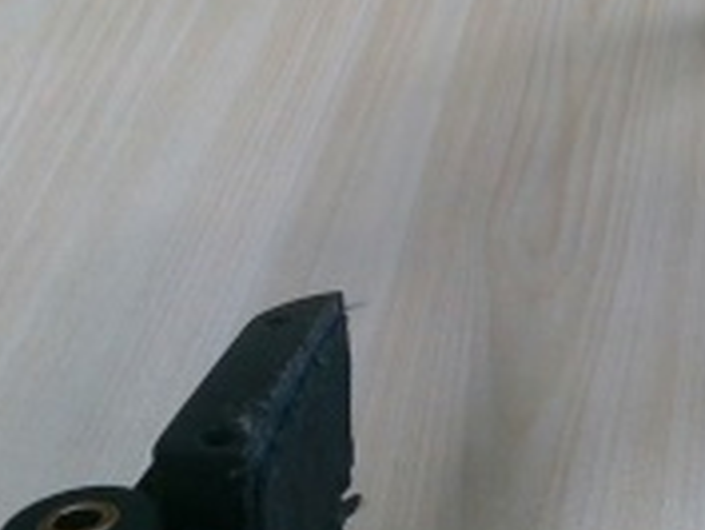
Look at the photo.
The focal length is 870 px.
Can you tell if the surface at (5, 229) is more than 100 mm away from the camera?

Yes

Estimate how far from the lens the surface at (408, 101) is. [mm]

258 mm

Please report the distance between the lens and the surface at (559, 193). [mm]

236 mm

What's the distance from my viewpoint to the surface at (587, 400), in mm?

198 mm

